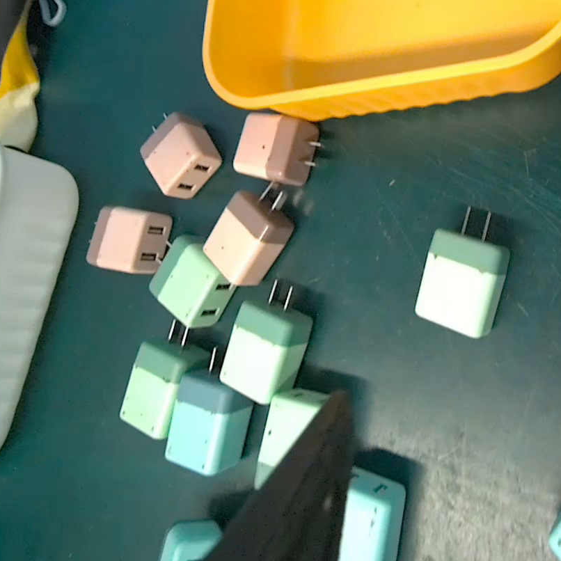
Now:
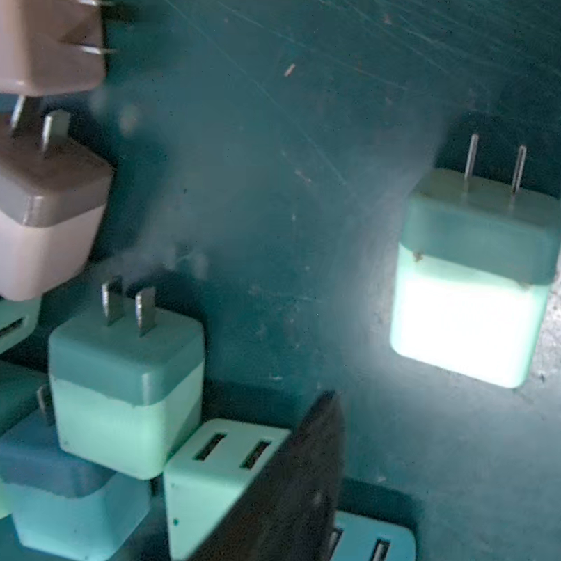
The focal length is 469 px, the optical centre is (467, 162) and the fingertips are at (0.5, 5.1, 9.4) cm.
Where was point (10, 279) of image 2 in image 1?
[238, 268]
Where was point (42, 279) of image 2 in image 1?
[247, 275]
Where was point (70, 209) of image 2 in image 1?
[276, 238]
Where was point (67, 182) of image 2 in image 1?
[279, 223]
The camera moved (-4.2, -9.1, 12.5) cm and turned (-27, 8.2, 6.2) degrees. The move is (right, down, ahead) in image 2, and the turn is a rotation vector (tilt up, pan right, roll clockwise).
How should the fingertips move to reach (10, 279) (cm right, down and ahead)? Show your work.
Same point in image 1: (238, 268)
Lens distortion: small
Corrected for the turn = (238, 268) rotated by (27, -8.2, -6.2) degrees = (151, 73)
Disparity in y = 73 - 279 = -206 px
Pixels from centre = 73 - 162 = -89 px
Depth = (focal length · move down - pixels from centre · move ahead) / disparity = (469 · (-9.1) - (-89) · 12.5) / (-206) = (-4267.9 - (-1112.5)) / (-206) = -3155.4 / (-206) = 15.3 cm
Right of the camera ≈ -14.9 cm
Down from the camera ≈ 3.6 cm
Offset = (right, down, depth) - fingertips = (-14.9, 3.6, 15.3) - (0.5, 5.1, 9.4) = (-15.4, -1.5, 5.9) cm
Between the fingers? no
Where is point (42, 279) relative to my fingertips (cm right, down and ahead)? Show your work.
Same point in image 1: (247, 275)
Lens distortion: small
Corrected for the turn = (247, 275) rotated by (27, -8.2, -6.2) degrees = (164, 79)
Disparity in y = 79 - 279 = -200 px
Pixels from centre = 79 - 162 = -83 px
Depth = (focal length · move down - pixels from centre · move ahead) / disparity = (469 · (-9.1) - (-83) · 12.5) / (-200) = (-4267.9 - (-1037.5)) / (-200) = -3230.4 / (-200) = 16.2 cm
Right of the camera ≈ -14.7 cm
Down from the camera ≈ 3.8 cm
Offset = (right, down, depth) - fingertips = (-14.7, 3.8, 16.2) - (0.5, 5.1, 9.4) = (-15.2, -1.3, 6.8) cm
Between the fingers? no
